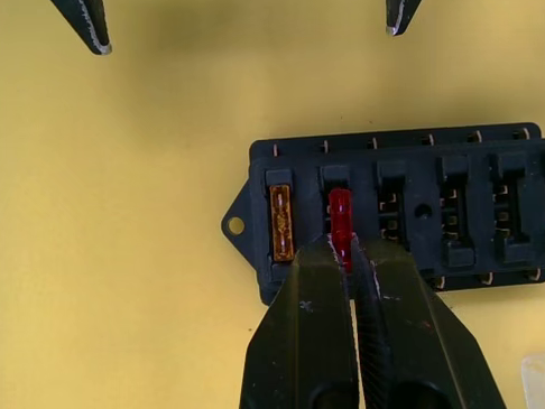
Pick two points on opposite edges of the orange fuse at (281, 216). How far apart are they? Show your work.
Real size ≈ 2.0 cm
Endpoints: (279, 185), (284, 261)
Apparent size = √((284 − 279)² + (261 − 185)²) = 76 px
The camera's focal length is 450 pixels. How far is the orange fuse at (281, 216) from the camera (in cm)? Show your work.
Distance from the camera = focal length × real size / apparent size = 450 × 2.0 / 76 = 11.8 cm
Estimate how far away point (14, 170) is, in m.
0.138
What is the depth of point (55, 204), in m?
0.139
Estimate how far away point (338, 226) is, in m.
0.110
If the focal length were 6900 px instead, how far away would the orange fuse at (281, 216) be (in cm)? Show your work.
Distance from the camera = focal length × real size / apparent size = 6900 × 2.0 / 76 = 181.6 cm
